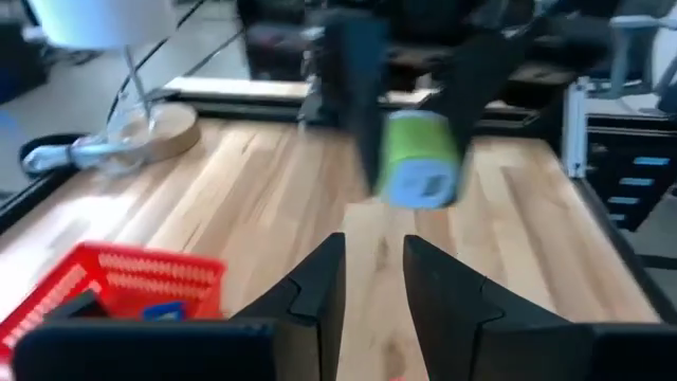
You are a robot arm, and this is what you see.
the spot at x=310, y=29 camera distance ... 17.7 cm
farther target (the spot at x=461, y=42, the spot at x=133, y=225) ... The spot at x=133, y=225
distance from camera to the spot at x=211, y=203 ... 45.5 cm
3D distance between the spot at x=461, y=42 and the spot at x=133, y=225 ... 42.1 cm
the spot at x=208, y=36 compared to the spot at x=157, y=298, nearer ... The spot at x=157, y=298
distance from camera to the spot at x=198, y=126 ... 57.6 cm
